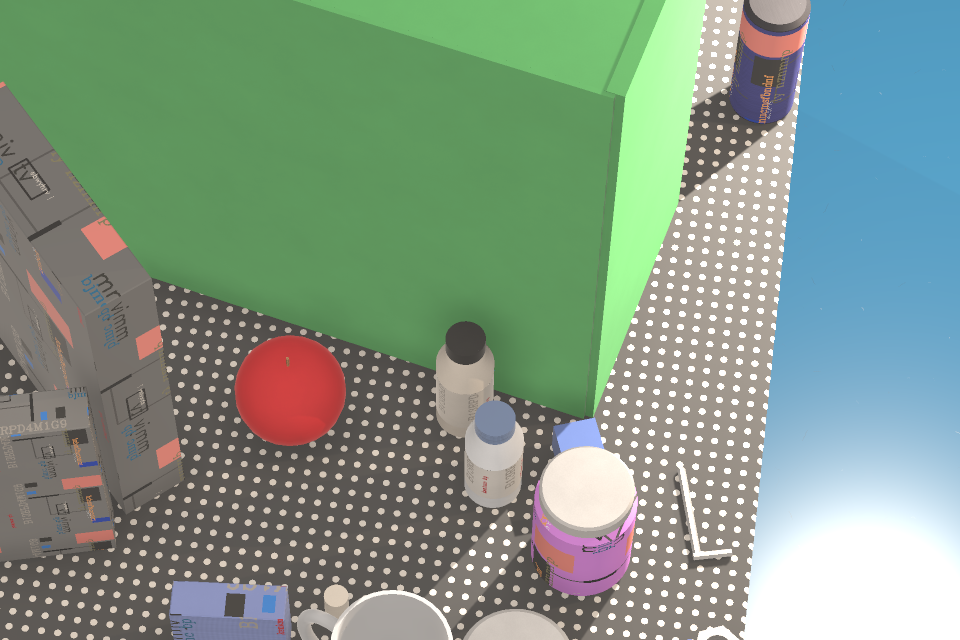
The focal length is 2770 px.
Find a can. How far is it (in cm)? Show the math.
Pixel: (768, 58)
Edge pixels: (735, 54), (799, 64)
Size in the image = sqrt((799 - 735)^2 + (64 - 54)^2) = 65 px
Real size: about 5.2 cm
Depth = focal length * real size / size in the image = 2770 * 5.2 / 65 = 221.6 cm
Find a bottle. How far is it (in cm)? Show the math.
Pixel: (493, 455)
Edge pixels: (465, 453), (522, 455)
Size in the image = sqrt((522 - 465)^2 + (455 - 453)^2) = 57 px
Real size: about 4.2 cm
Depth = focal length * real size / size in the image = 2770 * 4.2 / 57 = 204.1 cm
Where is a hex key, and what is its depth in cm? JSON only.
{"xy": [692, 524], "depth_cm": 209.0}
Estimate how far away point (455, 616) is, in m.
2.054
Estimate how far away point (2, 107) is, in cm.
192.8
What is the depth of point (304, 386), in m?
2.068
